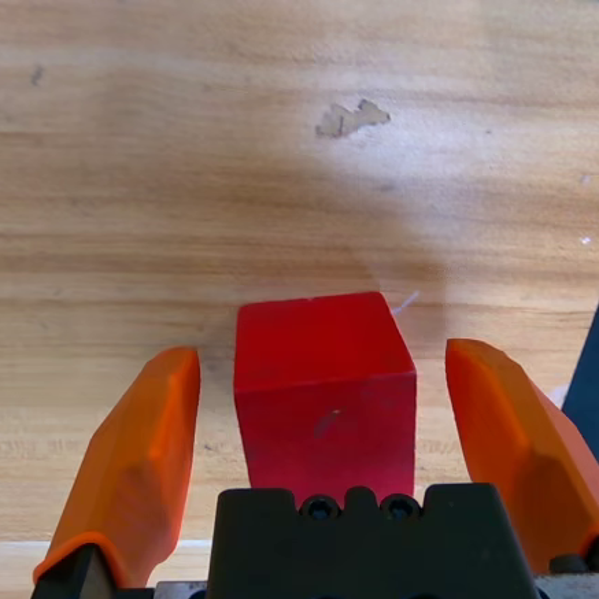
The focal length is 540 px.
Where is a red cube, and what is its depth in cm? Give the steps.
Pixel: (324, 366)
Opposite edges: (236, 403), (415, 393)
Size in the image = √((415 - 236)² + (403 - 393)²) = 179 px
Actual size ≈ 3.8 cm
Distance = focal length × actual size / size in the image = 540 × 3.8 / 179 = 11.5 cm
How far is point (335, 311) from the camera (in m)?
0.140
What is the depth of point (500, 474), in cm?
11.2
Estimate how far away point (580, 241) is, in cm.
14.5
